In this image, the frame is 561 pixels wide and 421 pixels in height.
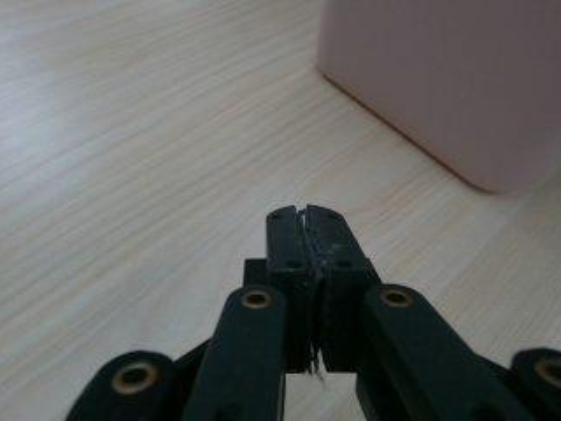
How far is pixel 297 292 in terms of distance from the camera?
3.15 inches

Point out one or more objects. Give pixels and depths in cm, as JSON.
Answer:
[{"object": "box", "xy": [497, 79], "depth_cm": 16.9}]

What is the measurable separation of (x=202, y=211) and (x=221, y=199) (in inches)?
0.46

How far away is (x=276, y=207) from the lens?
19.0 cm

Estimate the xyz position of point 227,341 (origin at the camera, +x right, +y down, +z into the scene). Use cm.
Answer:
(-0.9, 2.1, 6.2)

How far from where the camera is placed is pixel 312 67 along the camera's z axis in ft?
0.834

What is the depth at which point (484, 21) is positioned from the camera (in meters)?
0.160

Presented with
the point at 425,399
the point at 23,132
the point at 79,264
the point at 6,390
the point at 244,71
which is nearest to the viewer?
the point at 425,399

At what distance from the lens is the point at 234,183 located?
19.6cm

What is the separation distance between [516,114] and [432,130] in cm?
4.3

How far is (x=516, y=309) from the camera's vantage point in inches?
6.74

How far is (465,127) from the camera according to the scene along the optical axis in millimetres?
193

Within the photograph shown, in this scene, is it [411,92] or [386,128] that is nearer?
[411,92]

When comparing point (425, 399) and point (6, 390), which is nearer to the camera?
point (425, 399)

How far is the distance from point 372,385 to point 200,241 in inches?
4.68

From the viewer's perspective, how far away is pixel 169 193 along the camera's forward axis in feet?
0.620

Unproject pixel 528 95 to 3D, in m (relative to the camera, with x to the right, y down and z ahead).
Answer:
(0.106, -0.049, 0.165)

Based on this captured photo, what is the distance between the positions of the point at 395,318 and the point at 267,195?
133mm
